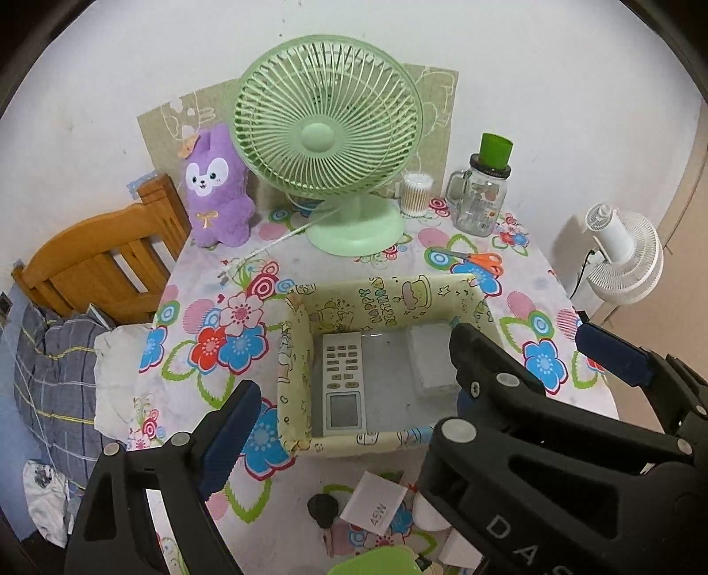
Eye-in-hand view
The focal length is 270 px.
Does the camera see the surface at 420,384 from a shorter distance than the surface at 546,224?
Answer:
Yes.
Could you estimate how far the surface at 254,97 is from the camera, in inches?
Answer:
7.8 inches.
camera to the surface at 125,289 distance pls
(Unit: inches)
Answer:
23.5 inches.
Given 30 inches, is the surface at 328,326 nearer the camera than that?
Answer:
Yes.
